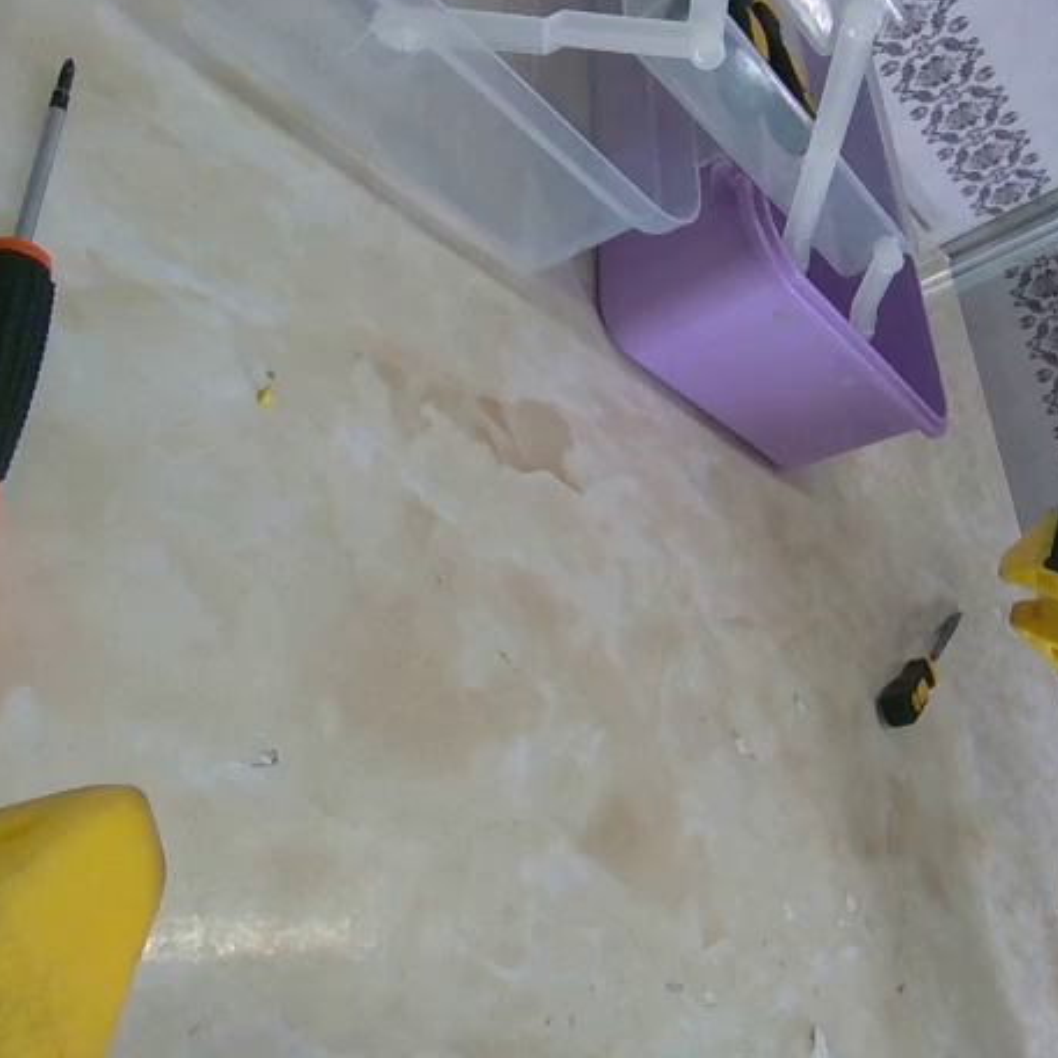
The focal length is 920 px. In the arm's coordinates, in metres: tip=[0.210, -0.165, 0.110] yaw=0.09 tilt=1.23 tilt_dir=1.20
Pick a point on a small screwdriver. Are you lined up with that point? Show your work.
Small screwdriver: pixel (906, 697)
Going straight down, the gripper lands at: (128, 916)
Error right in the image ≈ 0.310 m
Error up in the image ≈ 0.124 m
Image right, in the arm's axes = (cos(yaw), sin(yaw)) = (cos(0.09), sin(0.09)) = (0.996, 0.090)
Image up, in the arm's axes = (-sin(yaw), cos(yaw)) = (-0.090, 0.996)
Move = error right · image right + error up · image up = 0.310 · (0.996, 0.090) + 0.124 · (-0.090, 0.996) = (0.298, 0.151) m
New position = tip + move = (0.210, -0.165) + (0.298, 0.151) = (0.508, -0.014) m
Distance to move = √(0.298² + 0.151²) = 0.334 m
Lined up (within 0.02 m)? 0.334 ≥ 0.02, so no
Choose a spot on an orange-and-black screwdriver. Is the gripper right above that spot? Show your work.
Orange-and-black screwdriver: pixel (3, 316)
Going straight down, the gripper lands at: (128, 916)
Error right in the image ≈ -0.052 m
Error up in the image ≈ 0.086 m
Image right, in the arm's axes = (cos(yaw), sin(yaw)) = (cos(0.09), sin(0.09)) = (0.996, 0.090)
Image up, in the arm's axes = (-sin(yaw), cos(yaw)) = (-0.090, 0.996)
Move = error right · image right + error up · image up = -0.052 · (0.996, 0.090) + 0.086 · (-0.090, 0.996) = (-0.060, 0.081) m
New position = tip + move = (0.210, -0.165) + (-0.060, 0.081) = (0.150, -0.084) m
Distance to move = √((-0.060)² + 0.081²) = 0.101 m
Lined up (within 0.02 m)? 0.101 ≥ 0.02, so no
